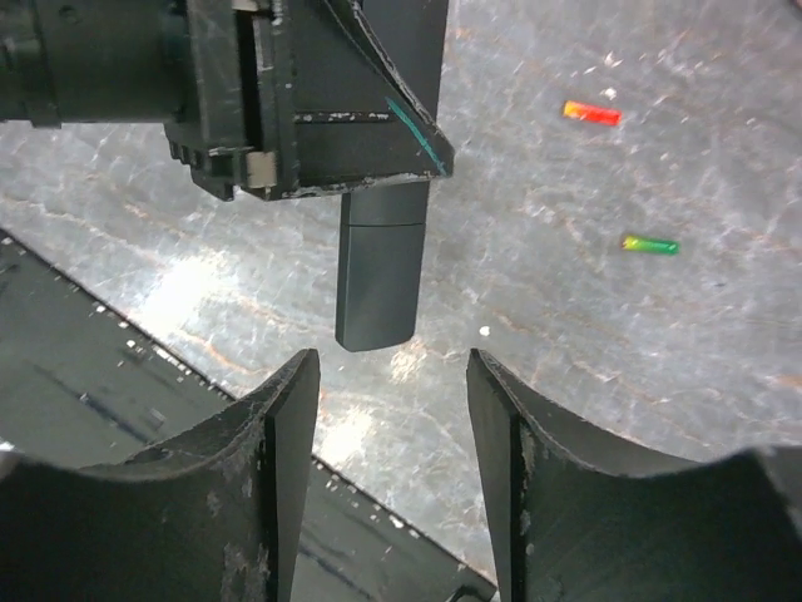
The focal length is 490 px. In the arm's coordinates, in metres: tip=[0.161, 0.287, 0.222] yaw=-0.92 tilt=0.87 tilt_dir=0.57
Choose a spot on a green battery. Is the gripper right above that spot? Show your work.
Green battery: at (633, 243)
Spot straight below the gripper: (378, 341)
Error right in the image ≈ 0.201 m
Error up in the image ≈ 0.056 m
Image right, in the arm's axes = (cos(yaw), sin(yaw)) = (cos(-0.92), sin(-0.92)) = (0.606, -0.796)
Image up, in the arm's axes = (-sin(yaw), cos(yaw)) = (0.796, 0.606)
Move = error right × image right + error up × image up = 0.201 × (0.606, -0.796) + 0.056 × (0.796, 0.606) = (0.166, -0.126) m
Target = tip + move = (0.161, 0.287) + (0.166, -0.126) = (0.327, 0.161) m
Distance to move = √(0.166² + (-0.126)²) = 0.208 m
Lined up (within 0.02 m)? 0.208 ≥ 0.02, so no
